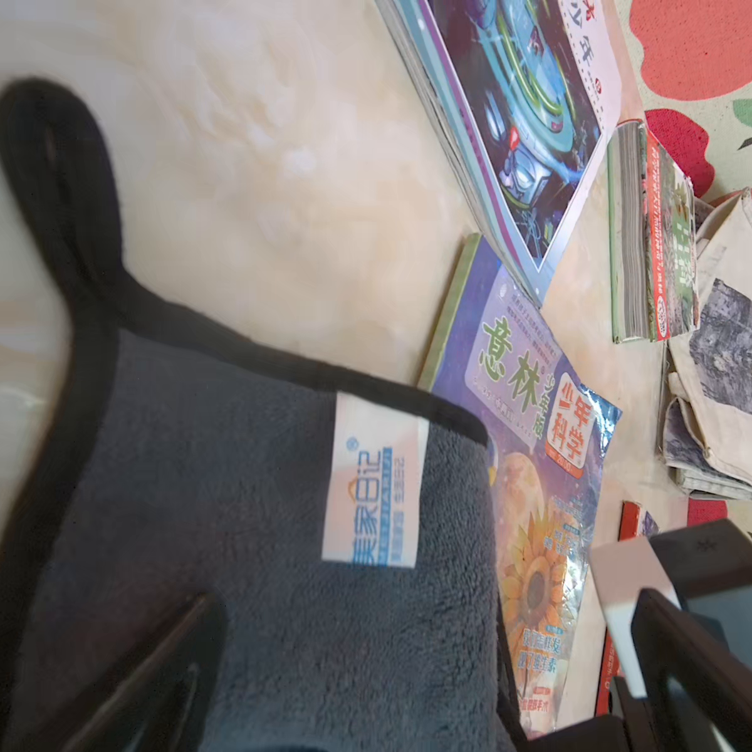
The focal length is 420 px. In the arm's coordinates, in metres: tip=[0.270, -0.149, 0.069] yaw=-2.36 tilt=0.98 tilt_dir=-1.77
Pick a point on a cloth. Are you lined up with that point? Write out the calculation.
Cloth: pixel (258, 586)
Going straight down, the gripper lands at: (337, 566)
Error right in the picture ≈ -0.018 m
Error up in the picture ≈ -0.001 m
Picture right, in the arm's axes = (cos(yaw), sin(yaw)) = (cos(-2.36), sin(-2.36)) = (-0.710, -0.704)
Picture up, in the arm's axes = (-sin(yaw), cos(yaw)) = (0.704, -0.710)
Move = error right × picture right + error up × picture up = -0.018 × (-0.710, -0.704) + (-0.001) × (0.704, -0.710) = (0.012, 0.013) m
New position = tip + move = (0.270, -0.149) + (0.012, 0.013) = (0.282, -0.136) m
Distance to move = √(0.012² + 0.013²) = 0.018 m
Lined up (within 0.02 m)? 0.018 < 0.02, so yes
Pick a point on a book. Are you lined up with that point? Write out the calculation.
Book: pixel (524, 403)
Going straight down, the gripper lands at: (337, 566)
Error right in the picture ≈ 0.139 m
Error up in the picture ≈ 0.034 m
Picture right, in the arm's axes = (cos(yaw), sin(yaw)) = (cos(-2.36), sin(-2.36)) = (-0.710, -0.704)
Picture up, in the arm's axes = (-sin(yaw), cos(yaw)) = (0.704, -0.710)
Move = error right × picture right + error up × picture up = 0.139 × (-0.710, -0.704) + 0.034 × (0.704, -0.710) = (-0.075, -0.122) m
New position = tip + move = (0.270, -0.149) + (-0.075, -0.122) = (0.195, -0.271) m
Distance to move = √((-0.075)² + (-0.122)²) = 0.143 m
Lined up (within 0.02 m)? 0.143 ≥ 0.02, so no
